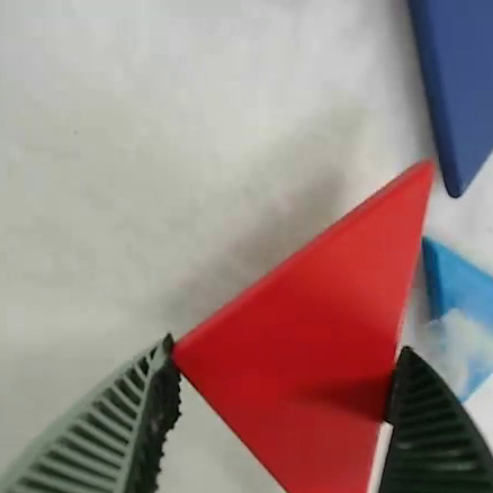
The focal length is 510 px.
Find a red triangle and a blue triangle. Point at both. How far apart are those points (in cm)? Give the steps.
Red triangle: at (292, 362), depth ≈ 11.0 cm
Blue triangle: at (486, 53), depth ≈ 10.4 cm
Difference across the image ≈ 7.5 cm
Depth difference = 11.0 − 10.4 = 0.6 cm
Straight-line distance = √(difference across the image² + depth difference²) = √(7.5² + 0.6²) = 7.5 cm
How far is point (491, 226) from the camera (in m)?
0.12
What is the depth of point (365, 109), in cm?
11.6
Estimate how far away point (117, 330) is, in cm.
13.8
